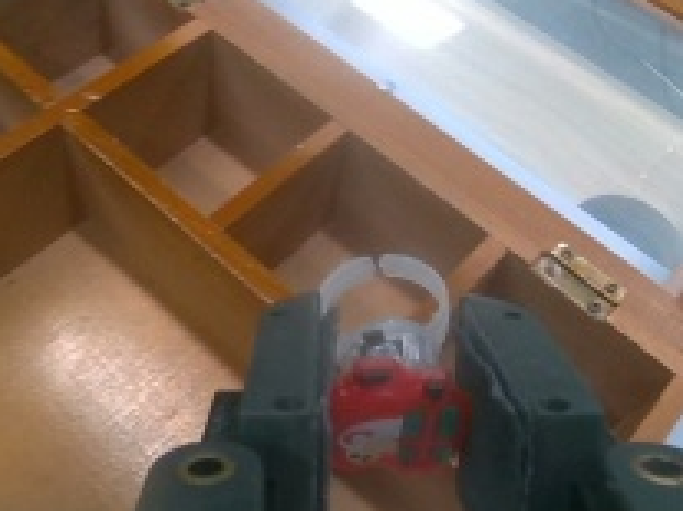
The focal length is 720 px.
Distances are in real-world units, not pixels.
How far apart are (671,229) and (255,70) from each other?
15.2 centimetres

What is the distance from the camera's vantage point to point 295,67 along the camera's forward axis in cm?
24.8

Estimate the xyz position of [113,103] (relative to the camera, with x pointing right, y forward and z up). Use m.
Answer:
(-0.074, 0.236, 0.049)

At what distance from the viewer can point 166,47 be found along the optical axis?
0.24 metres

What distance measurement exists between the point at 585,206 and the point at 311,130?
0.330 feet

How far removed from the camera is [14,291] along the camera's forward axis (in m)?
0.24

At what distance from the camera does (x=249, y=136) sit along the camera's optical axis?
0.907 ft

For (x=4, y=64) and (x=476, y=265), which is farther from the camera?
(x=4, y=64)

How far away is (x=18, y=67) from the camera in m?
0.23

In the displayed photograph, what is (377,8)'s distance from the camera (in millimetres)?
312

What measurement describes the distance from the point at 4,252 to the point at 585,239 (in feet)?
0.62

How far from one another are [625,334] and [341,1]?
185 mm

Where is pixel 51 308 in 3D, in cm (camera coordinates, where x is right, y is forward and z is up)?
(-9.8, 23.9, -1.8)

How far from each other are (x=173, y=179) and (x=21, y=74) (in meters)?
0.07

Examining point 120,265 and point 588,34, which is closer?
point 120,265

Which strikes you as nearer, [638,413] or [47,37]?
[638,413]

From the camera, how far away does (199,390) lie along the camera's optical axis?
0.748 feet

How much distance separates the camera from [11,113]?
0.816 feet

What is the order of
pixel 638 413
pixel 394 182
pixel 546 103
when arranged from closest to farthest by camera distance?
pixel 638 413 < pixel 394 182 < pixel 546 103

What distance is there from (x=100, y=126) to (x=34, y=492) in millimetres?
117

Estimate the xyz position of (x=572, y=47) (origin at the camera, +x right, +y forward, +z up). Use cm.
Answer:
(9.8, 31.4, 8.8)

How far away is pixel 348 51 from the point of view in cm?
29.2

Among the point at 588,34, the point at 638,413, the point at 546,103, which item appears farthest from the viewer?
the point at 588,34
